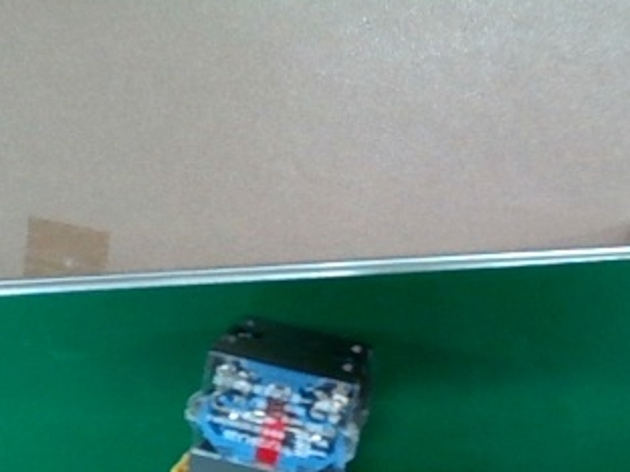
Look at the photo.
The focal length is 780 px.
relative depth pixel (487,51) wrt pixel (433,408): 5.9 cm
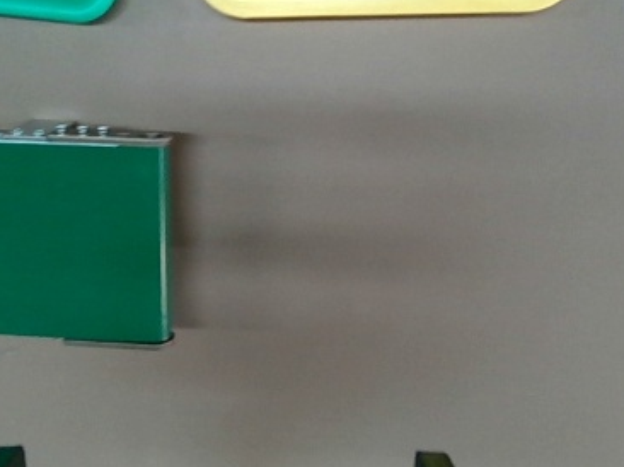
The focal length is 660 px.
relative depth pixel (266,368) wrt pixel (485,94): 7.9 cm
